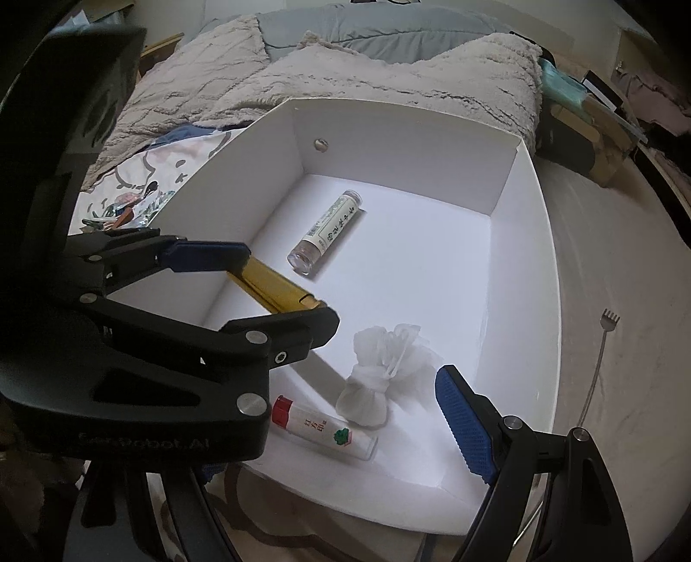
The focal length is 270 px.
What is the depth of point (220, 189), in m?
0.21
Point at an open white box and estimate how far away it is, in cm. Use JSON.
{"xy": [410, 113], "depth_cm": 21.8}
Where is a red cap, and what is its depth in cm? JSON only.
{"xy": [281, 412], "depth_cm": 18.5}
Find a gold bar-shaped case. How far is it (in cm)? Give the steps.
Location: (277, 290)
Edges: (265, 307), (284, 277)
Size in the image = √((284 − 265)² + (307 − 277)²) = 36 px
Physical size ≈ 1.9 cm
Depth = focal length × physical size / size in the image = 270 × 1.9 / 36 = 14.2 cm
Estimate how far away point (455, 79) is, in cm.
25.7
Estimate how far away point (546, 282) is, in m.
0.12
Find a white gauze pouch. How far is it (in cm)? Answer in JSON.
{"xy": [380, 376], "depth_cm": 17.6}
